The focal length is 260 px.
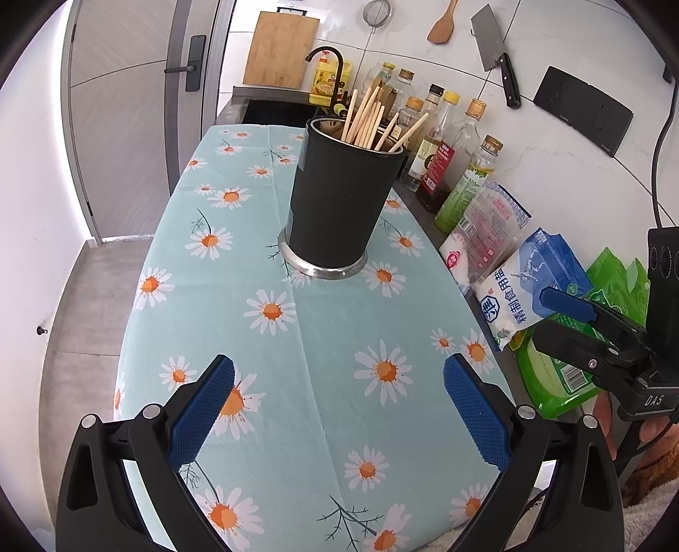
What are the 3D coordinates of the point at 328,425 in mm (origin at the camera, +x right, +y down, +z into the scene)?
(-12, 125, 208)

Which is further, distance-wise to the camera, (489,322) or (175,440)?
(489,322)

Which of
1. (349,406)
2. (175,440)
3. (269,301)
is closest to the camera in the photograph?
(175,440)

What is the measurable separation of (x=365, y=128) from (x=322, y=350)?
25.3 centimetres

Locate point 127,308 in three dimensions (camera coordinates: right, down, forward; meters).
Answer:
(-1.130, 0.130, 1.046)

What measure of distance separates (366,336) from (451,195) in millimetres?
326

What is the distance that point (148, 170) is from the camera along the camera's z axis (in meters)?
1.010

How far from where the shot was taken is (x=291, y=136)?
1.988 ft

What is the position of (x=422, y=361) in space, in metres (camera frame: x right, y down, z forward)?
(0.091, 0.086, 0.277)

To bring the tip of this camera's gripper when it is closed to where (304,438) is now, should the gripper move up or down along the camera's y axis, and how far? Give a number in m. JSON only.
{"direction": "down", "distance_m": 0.097}

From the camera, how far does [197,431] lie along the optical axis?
0.069 meters

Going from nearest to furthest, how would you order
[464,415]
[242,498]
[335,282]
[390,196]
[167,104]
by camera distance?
1. [464,415]
2. [242,498]
3. [335,282]
4. [390,196]
5. [167,104]

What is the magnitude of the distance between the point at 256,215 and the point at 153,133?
1.132m

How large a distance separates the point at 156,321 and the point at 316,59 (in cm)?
116.9

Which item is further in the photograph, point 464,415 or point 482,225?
point 482,225

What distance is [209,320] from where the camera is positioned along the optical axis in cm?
24.1

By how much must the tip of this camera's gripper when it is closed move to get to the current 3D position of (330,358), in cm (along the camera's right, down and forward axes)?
(-1.1, 3.8, 12.2)

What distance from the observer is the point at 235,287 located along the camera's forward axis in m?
0.274

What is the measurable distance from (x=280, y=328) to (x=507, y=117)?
513 millimetres

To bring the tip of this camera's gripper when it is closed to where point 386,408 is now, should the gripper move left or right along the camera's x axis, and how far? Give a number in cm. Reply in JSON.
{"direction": "right", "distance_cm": 4.4}

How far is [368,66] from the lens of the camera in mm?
810

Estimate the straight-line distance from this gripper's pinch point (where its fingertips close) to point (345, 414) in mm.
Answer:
122

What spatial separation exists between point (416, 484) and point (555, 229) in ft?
1.285

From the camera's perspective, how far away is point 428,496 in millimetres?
176

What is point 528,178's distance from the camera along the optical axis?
0.331m

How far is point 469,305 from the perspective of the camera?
1.169 ft

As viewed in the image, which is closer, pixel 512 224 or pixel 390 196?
pixel 512 224
